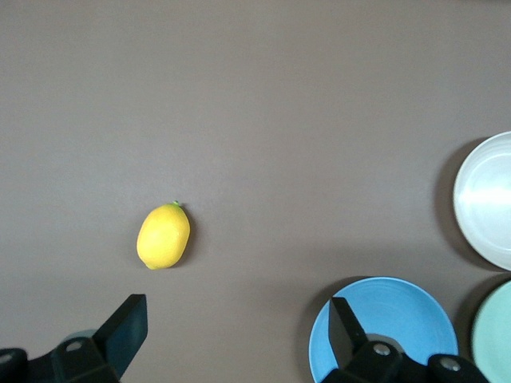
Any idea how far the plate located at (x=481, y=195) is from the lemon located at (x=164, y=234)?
44.4 cm
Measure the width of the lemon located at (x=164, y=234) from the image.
6.1 cm
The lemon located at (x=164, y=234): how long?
9.5 cm
